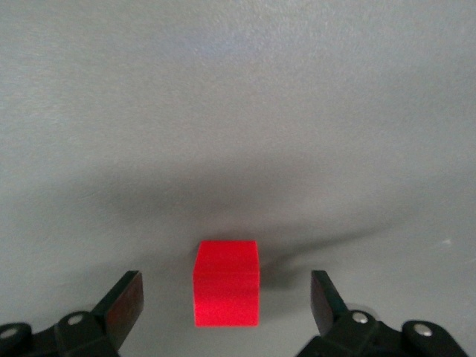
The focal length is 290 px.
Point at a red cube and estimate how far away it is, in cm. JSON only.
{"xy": [227, 282], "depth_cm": 14.2}
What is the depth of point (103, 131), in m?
0.162
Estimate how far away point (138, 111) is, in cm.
16.0
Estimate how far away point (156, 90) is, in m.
0.157
